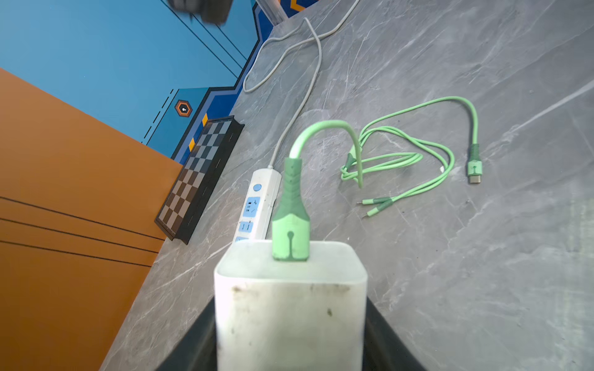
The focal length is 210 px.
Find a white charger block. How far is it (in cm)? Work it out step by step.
Location: (289, 308)
Edges: (215, 305), (365, 305)
Size in the image = 365 − 215 = 150 px
True size ≈ 4.9 cm
Distance = focal length × true size ÷ size in the image = 210 × 4.9 ÷ 150 = 6.9 cm
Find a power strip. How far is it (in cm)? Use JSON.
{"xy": [264, 184], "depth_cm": 35.9}
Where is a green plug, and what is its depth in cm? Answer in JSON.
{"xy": [291, 218], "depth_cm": 7.6}
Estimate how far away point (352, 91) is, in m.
0.363
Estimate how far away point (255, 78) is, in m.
0.641
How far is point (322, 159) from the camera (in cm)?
33.9
